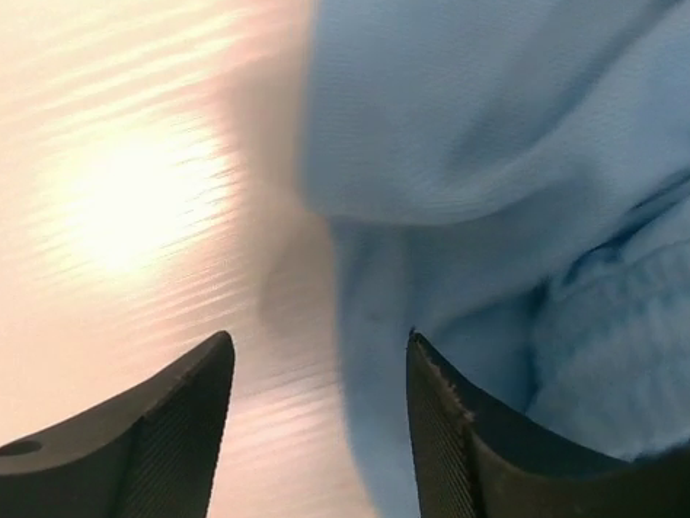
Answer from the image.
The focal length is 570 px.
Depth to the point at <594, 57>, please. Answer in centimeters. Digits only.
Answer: 13.8
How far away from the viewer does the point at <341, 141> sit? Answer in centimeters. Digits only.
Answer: 14.4
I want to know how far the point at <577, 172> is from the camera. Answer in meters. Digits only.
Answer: 0.143
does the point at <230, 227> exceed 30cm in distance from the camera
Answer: no
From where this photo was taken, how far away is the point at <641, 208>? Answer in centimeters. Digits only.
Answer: 14.6
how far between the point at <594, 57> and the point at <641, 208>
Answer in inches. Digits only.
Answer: 1.6
